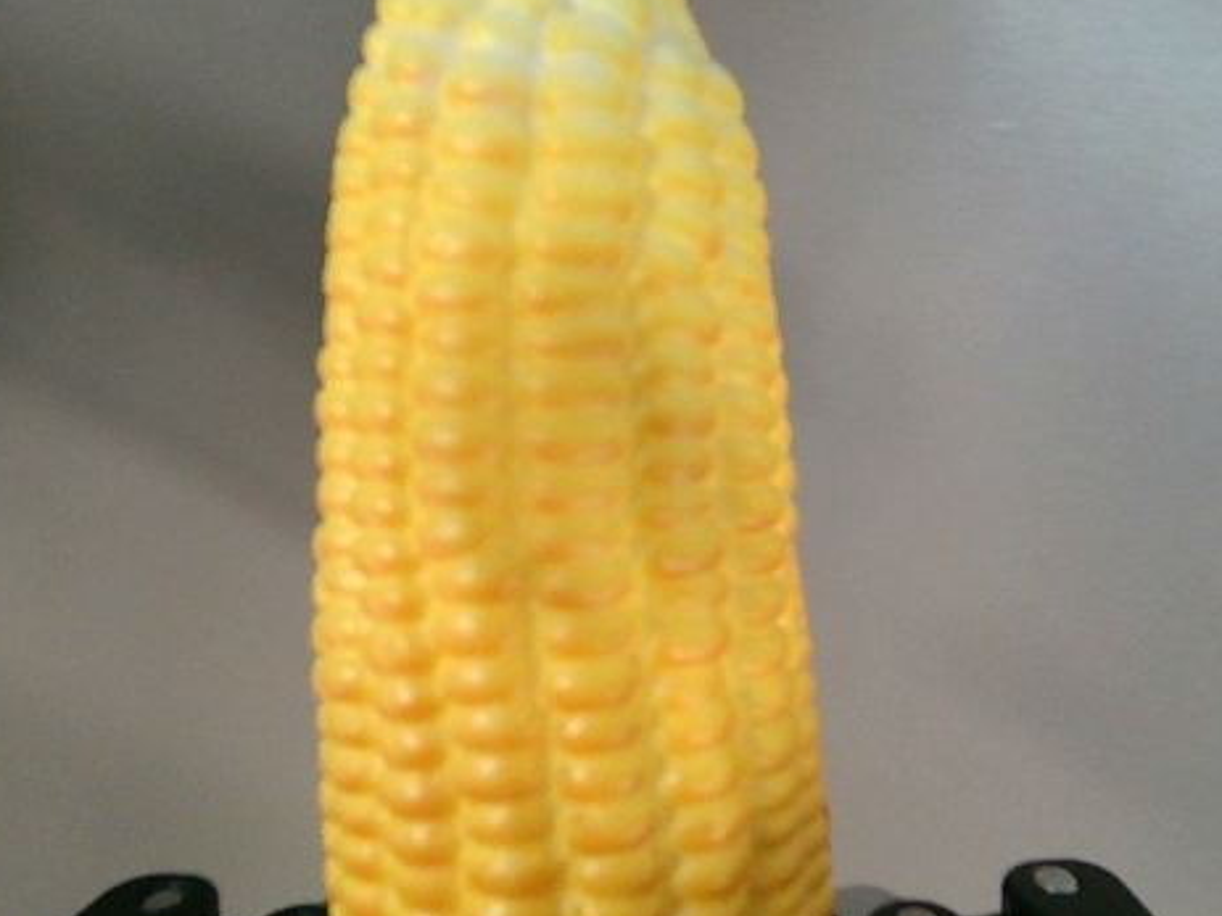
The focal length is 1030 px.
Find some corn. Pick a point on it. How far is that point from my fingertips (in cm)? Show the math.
Where the fingertips would meet: pixel (622, 819), depth ≈ 16.4 cm
Corn: pixel (574, 785), depth ≈ 8.9 cm
Forward = object depth - fingertip depth = 8.9 - 16.4 = -7.5 cm
Right of the fingertips ≈ 0.1 cm
Down from the fingertips ≈ -3.0 cm
Straight-line distance = √(forward² + right² + down²) = √((-7.5)² + 0.1² + (-3.0)²) = 8.1 cm
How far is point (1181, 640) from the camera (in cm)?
32.3
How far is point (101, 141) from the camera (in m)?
0.304
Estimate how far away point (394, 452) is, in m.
0.092
